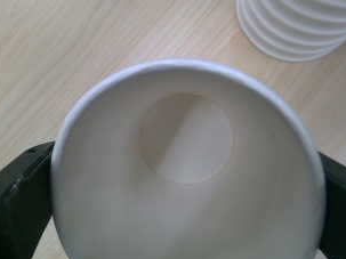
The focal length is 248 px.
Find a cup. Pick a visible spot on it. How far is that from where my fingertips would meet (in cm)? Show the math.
Where the fingertips would meet: at (165, 151), depth ≈ 11.2 cm
Cup: at (186, 171), depth ≈ 14.2 cm
Ahead = object depth - fingertip depth = 14.2 - 11.2 = 3.0 cm
Right of the fingertips ≈ 1.5 cm
Down from the fingertips ≈ 1.4 cm
Straight-line distance = √(ahead² + right² + down²) = √(3.0² + 1.5² + 1.4²) = 3.6 cm
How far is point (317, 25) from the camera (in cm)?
14.1
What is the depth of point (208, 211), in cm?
11.3
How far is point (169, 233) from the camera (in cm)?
10.3
